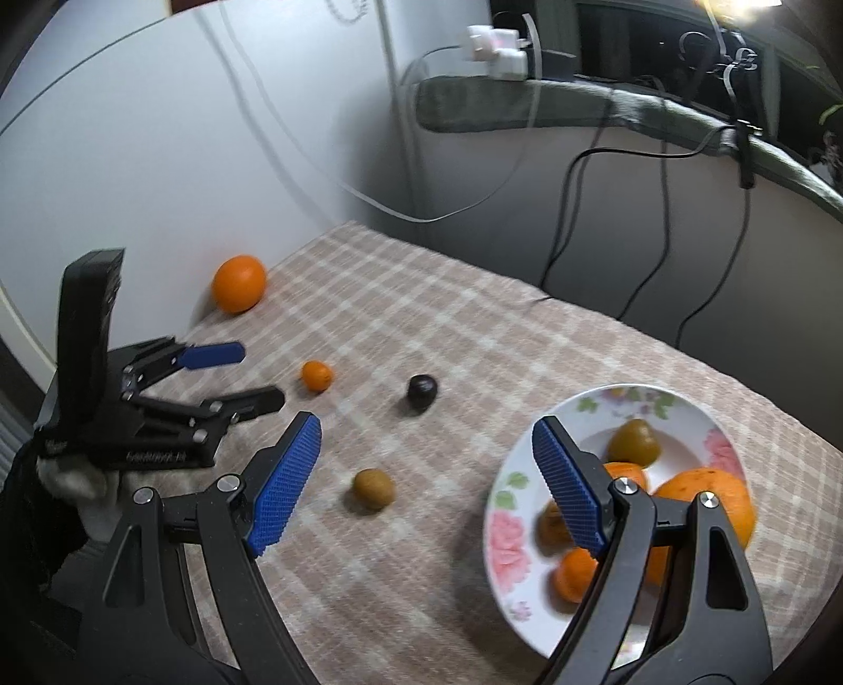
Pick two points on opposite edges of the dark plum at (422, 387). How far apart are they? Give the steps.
Physical size ≈ 2.6 cm
Edges: (422, 374), (422, 411)
Size in the image = 411 − 374 = 37 px
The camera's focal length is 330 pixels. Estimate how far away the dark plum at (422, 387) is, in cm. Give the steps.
Distance from the camera = focal length × physical size ÷ size in the image = 330 × 2.6 ÷ 37 = 23.2 cm
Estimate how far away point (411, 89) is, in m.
0.395
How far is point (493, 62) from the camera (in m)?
0.283
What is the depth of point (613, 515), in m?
0.063
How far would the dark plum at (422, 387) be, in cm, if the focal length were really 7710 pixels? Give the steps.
Distance from the camera = focal length × physical size ÷ size in the image = 7710 × 2.6 ÷ 37 = 541.8 cm
